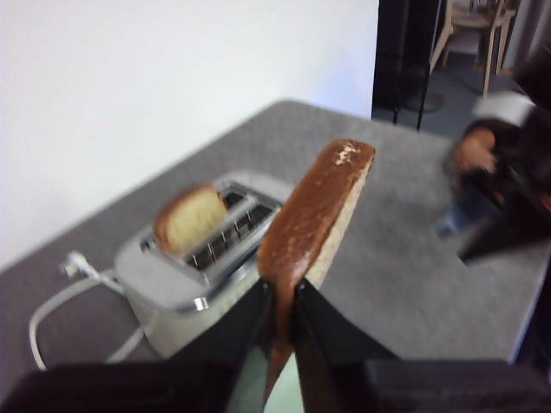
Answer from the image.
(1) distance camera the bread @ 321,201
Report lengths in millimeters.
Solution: Approx. 133mm
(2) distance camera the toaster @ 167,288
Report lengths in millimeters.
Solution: Approx. 441mm
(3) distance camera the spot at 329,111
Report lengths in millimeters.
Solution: Approx. 1148mm
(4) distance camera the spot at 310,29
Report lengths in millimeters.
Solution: Approx. 1255mm
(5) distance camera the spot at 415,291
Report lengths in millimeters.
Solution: Approx. 631mm
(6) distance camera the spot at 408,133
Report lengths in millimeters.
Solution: Approx. 1014mm
